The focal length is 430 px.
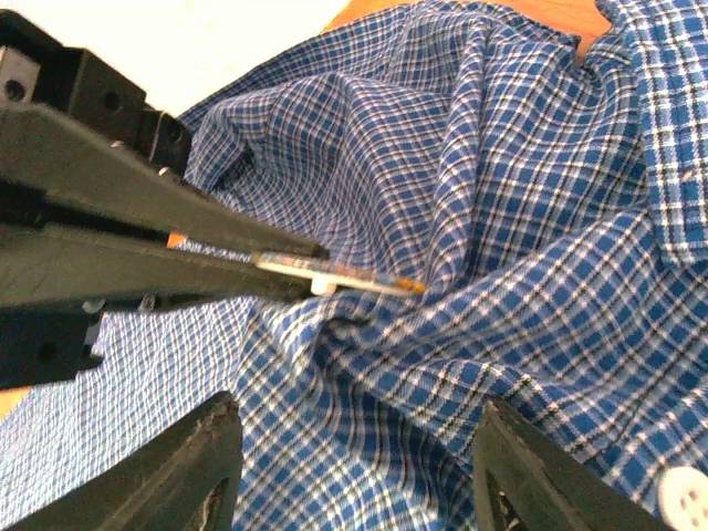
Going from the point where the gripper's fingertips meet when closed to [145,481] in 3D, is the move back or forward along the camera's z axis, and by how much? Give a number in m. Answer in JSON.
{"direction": "back", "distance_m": 0.039}

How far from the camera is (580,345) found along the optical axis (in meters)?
0.104

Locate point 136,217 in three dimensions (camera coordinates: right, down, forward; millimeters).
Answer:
(-52, -11, 104)

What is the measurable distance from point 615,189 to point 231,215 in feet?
0.340

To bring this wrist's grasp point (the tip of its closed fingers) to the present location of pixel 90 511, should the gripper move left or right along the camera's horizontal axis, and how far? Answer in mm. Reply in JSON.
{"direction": "left", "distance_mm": 32}

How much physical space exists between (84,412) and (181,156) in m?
0.192

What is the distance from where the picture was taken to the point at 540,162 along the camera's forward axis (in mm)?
127

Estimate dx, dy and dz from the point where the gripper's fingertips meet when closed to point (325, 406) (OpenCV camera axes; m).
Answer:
(-0.008, 0.002, 0.008)

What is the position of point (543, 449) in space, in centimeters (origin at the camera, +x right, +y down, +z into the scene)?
(2.9, 2.9, 6.6)

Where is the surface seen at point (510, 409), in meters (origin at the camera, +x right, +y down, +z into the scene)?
(0.029, 0.027, 0.080)

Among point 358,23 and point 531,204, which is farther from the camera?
point 358,23

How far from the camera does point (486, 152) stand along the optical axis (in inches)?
5.17

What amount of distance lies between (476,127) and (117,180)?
0.328ft

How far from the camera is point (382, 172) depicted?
0.157 meters

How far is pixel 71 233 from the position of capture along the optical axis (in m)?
0.103

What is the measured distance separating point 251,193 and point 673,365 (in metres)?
0.204

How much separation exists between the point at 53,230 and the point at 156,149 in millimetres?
57

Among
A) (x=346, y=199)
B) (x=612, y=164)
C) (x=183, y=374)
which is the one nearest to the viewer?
(x=612, y=164)

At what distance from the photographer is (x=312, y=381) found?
0.328 ft

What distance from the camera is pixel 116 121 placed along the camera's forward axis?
0.142 meters

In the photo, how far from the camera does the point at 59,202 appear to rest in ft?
0.345

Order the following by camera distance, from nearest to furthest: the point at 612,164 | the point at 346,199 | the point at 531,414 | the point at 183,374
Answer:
the point at 531,414 → the point at 612,164 → the point at 346,199 → the point at 183,374

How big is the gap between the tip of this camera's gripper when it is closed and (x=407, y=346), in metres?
0.018

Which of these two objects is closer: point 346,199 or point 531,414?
point 531,414

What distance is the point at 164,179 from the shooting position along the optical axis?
0.346ft

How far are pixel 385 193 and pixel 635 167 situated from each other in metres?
0.075

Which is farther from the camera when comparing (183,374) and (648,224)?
(183,374)
